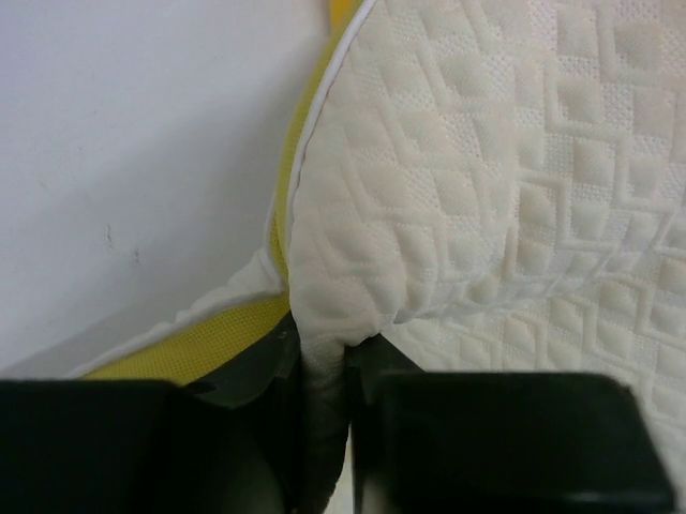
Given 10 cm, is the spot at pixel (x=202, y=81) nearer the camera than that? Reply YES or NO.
NO
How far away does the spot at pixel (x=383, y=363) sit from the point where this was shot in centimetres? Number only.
8.8
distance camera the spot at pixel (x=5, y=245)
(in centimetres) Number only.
21.0
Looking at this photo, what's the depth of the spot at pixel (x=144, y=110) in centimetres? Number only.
19.5
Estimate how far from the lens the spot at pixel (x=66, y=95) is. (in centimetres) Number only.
19.2
